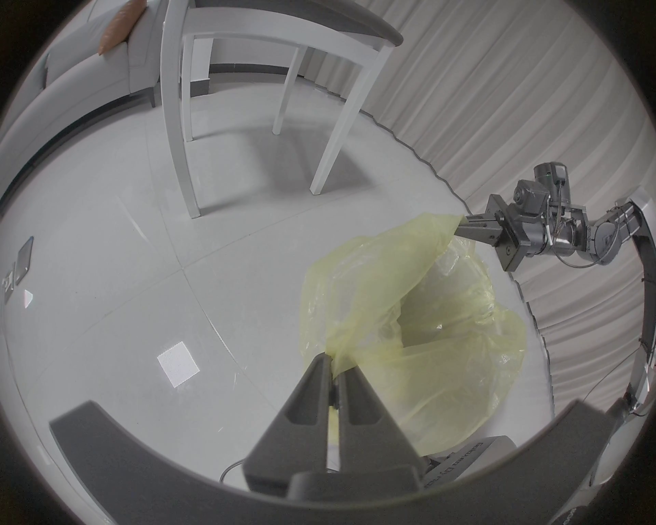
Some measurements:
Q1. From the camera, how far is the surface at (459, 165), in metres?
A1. 0.966

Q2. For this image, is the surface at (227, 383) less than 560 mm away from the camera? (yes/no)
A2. Yes

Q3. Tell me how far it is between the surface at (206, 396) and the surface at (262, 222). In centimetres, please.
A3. 37.2

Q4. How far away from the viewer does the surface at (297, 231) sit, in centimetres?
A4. 42.6

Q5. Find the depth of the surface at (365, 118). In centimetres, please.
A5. 116.4

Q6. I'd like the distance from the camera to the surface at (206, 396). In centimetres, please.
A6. 21.4

